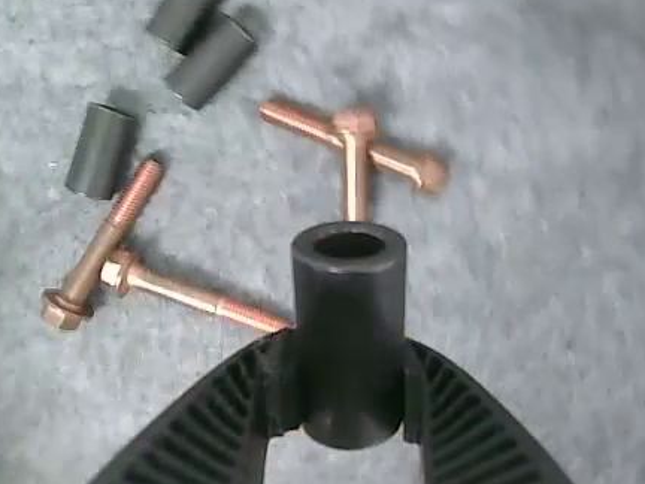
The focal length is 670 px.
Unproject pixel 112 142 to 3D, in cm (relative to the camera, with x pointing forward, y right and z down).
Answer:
(26.3, -7.8, -3.7)

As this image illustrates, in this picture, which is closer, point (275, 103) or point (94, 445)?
point (275, 103)

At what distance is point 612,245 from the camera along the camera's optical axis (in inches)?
10.11

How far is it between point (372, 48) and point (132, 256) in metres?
0.123

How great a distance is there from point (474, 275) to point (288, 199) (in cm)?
8.0

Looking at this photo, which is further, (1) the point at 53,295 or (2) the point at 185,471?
(1) the point at 53,295

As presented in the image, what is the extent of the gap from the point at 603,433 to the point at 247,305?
0.503 ft

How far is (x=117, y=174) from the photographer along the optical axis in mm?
276

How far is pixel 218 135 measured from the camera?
0.273 m

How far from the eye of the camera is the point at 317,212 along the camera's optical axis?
271 millimetres

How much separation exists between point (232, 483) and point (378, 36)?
0.204 metres

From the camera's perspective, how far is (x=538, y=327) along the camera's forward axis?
26.4cm

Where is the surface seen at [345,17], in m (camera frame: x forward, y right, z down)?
(0.261, 0.009, -0.087)

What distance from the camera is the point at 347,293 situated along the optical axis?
109 millimetres

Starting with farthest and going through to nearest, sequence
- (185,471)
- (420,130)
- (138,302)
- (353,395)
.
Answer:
(138,302), (420,130), (353,395), (185,471)

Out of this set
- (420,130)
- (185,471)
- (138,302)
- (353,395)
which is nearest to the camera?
(185,471)

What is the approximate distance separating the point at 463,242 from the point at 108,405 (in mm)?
162

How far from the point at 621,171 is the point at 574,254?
37 millimetres

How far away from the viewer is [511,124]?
10.12 inches

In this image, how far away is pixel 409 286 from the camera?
26.9 cm

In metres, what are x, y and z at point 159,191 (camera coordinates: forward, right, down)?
(0.278, -0.065, -0.020)

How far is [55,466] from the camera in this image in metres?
0.296
